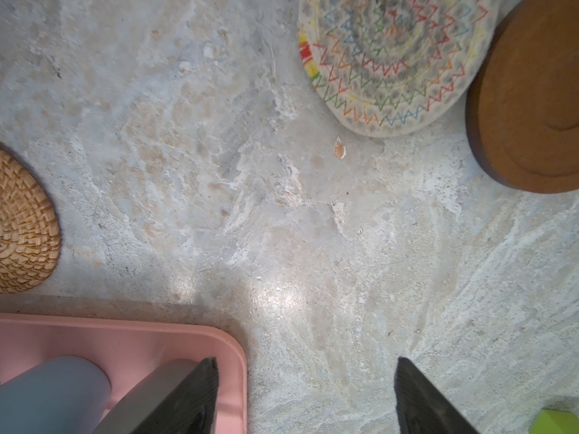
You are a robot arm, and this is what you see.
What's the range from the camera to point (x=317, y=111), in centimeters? 15.4 cm
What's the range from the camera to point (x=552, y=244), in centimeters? 16.6 cm
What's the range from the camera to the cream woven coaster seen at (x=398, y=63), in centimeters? 14.4 cm
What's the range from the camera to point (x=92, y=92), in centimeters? 15.7 cm
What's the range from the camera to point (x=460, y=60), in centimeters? 14.0 cm
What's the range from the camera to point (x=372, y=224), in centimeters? 16.9 cm
